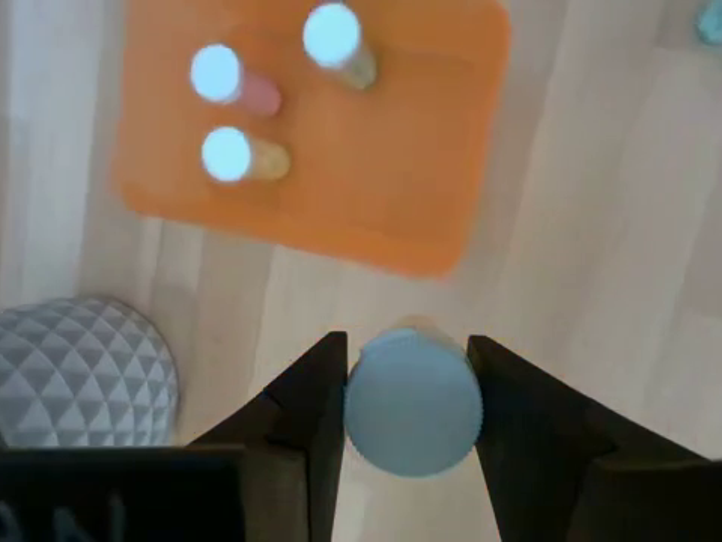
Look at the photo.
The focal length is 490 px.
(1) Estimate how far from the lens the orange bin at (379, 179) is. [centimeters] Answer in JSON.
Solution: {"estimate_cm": 29.2}
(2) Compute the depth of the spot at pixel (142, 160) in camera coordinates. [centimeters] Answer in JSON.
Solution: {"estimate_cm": 26.2}
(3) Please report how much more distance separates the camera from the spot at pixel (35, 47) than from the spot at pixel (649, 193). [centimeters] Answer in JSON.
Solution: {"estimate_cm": 6.9}
